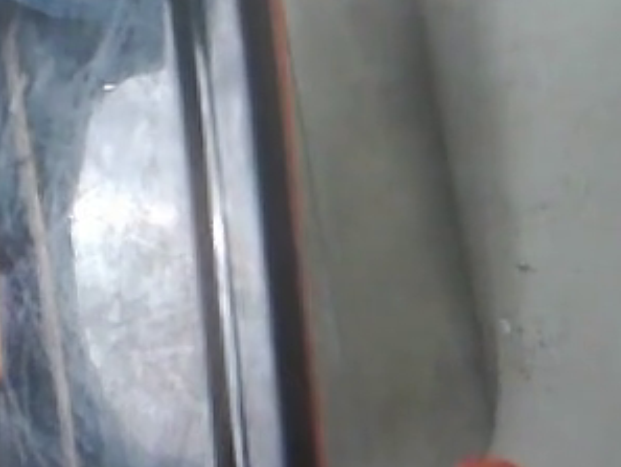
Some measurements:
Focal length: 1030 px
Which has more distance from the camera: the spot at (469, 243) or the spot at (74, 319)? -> The more distant is the spot at (469, 243).
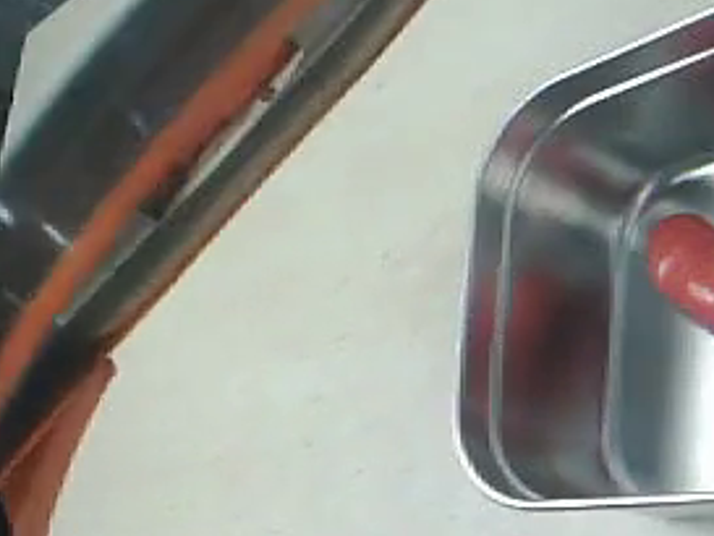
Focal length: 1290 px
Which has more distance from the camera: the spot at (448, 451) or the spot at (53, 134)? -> The more distant is the spot at (448, 451).
